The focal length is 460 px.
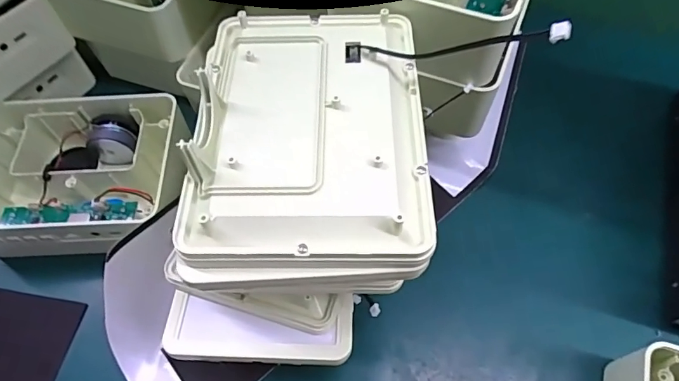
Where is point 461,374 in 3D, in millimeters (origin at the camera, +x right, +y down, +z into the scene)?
(74, 112, 277)

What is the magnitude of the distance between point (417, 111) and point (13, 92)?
1.017 ft

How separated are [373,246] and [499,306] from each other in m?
0.17

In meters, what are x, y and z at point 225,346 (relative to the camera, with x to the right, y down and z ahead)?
(-0.060, 0.083, 0.241)

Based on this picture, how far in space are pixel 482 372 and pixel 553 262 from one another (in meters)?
0.09

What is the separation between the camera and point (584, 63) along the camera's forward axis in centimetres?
40.9

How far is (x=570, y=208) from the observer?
322 mm

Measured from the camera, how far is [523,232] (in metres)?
0.32

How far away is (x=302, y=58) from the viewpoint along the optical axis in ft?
0.71

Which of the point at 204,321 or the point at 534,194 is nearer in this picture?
the point at 204,321

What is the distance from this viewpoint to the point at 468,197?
332 mm

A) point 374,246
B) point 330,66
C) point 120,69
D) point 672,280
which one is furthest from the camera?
point 120,69

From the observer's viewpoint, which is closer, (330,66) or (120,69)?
(330,66)

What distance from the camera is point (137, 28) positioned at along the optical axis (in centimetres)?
32.0

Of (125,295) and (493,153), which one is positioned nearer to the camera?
(125,295)

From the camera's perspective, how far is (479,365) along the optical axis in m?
0.28

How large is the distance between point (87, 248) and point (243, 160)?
0.19 metres

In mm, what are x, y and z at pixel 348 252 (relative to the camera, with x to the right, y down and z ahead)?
(3, 23, 167)

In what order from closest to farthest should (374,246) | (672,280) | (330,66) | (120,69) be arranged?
(374,246) < (330,66) < (672,280) < (120,69)

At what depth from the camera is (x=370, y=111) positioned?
196mm

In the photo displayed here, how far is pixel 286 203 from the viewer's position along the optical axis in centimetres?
17.3

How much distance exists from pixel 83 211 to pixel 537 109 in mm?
351

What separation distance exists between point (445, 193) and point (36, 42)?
1.035 ft
